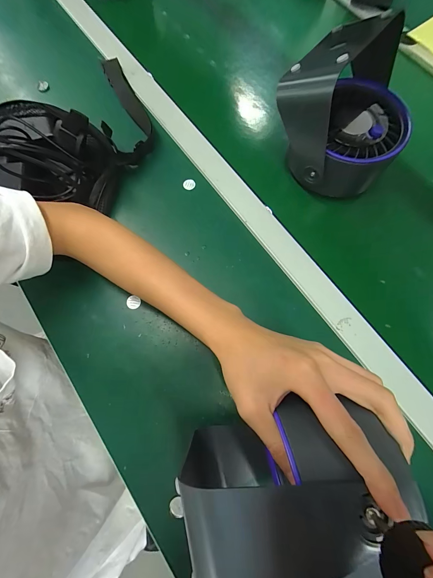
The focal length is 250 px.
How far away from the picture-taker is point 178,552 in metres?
0.25

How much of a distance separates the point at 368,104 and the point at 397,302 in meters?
0.28

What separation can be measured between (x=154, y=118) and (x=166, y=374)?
15.57 inches

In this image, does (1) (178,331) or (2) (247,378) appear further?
(1) (178,331)

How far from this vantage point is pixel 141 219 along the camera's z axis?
363mm

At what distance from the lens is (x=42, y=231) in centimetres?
25.1

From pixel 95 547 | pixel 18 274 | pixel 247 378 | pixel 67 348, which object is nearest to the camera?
pixel 247 378

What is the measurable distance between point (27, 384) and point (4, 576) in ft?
0.55

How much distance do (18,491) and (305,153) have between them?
541mm

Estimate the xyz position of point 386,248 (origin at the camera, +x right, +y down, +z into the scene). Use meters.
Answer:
(0.241, -0.057, 0.364)

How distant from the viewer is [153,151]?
0.39 meters

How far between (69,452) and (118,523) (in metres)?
0.13

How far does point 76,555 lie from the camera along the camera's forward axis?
0.25 m

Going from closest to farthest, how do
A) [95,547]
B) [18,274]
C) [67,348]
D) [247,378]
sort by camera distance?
[247,378]
[18,274]
[67,348]
[95,547]

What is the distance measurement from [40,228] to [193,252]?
0.17 metres

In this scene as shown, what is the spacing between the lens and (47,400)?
0.34 meters

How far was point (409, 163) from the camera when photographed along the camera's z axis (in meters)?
0.38

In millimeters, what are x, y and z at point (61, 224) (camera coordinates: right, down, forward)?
(-162, -68, 266)

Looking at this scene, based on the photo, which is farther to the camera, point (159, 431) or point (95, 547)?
point (95, 547)

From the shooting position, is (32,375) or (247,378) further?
(32,375)

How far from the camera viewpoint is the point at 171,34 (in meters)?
0.57

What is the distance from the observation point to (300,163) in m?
0.39

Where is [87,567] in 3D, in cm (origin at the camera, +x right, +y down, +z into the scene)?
(-17.3, 37.0, 34.0)
